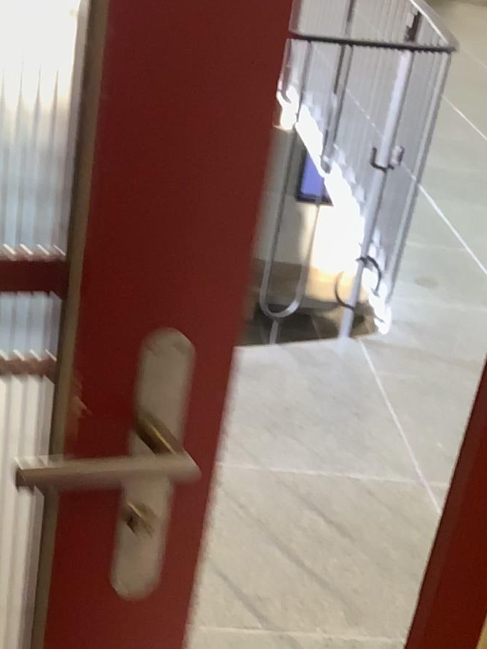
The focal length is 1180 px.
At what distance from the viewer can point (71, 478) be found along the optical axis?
34.8 inches

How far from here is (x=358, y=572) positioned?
100 inches

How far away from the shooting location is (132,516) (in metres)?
0.88

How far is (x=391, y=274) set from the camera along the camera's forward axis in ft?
12.7

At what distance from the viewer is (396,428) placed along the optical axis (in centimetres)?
323

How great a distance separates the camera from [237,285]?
2.75ft

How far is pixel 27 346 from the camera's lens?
3.97 feet

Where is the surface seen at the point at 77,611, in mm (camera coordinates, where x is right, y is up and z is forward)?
(-134, -229, 933)

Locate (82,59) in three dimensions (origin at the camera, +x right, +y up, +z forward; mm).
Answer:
(-102, 167, 783)

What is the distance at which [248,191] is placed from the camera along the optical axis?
2.64ft

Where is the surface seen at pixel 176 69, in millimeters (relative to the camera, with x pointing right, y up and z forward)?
(-41, 157, 762)

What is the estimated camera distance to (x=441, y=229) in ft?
16.1
